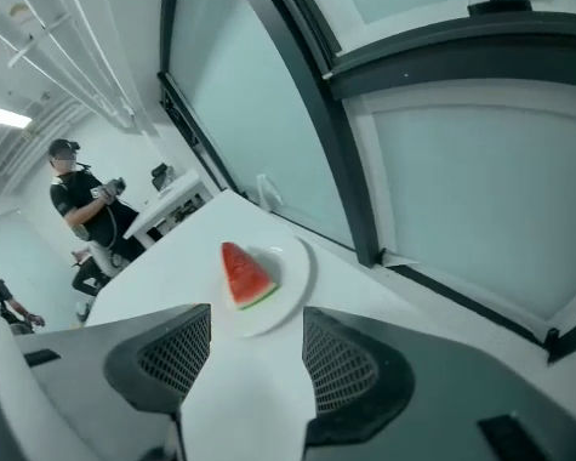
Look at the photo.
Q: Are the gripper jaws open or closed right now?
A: The gripper is open.
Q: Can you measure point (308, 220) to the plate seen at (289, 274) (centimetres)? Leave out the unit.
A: 106.1
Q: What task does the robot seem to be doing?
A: Probably picking up the watermelon slice
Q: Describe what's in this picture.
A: An open gripper points at a watermelon slice on a white plate on a white table beside frosted glass panels, with a person in a black shirt and cap in the background.
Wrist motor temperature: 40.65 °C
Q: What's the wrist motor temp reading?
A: 40.65 °C
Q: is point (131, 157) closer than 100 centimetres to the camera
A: No
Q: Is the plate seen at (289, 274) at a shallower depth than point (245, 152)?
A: Yes
